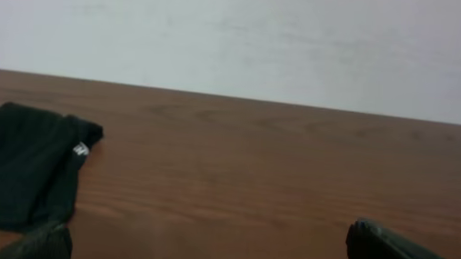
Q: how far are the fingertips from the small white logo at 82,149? I'd put it at 0.325m.
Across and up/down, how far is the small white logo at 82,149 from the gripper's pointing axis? You'd move 0.165m to the left and 0.115m down.
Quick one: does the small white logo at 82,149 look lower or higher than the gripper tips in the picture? In the picture, the small white logo at 82,149 appears higher than the gripper tips.
